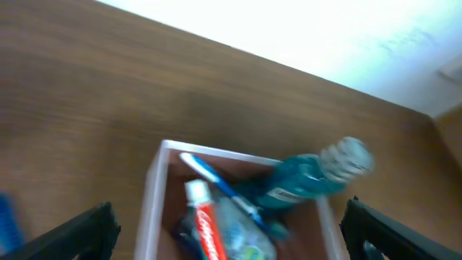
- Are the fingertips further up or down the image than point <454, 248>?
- up
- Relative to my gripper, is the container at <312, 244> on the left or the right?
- right
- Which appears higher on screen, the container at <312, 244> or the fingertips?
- the fingertips
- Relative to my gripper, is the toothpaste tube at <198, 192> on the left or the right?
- left
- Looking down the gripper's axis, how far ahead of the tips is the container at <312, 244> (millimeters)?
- 117 millimeters
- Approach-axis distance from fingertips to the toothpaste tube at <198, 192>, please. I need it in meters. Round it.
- 0.09 meters
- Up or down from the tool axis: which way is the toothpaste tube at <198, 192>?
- down
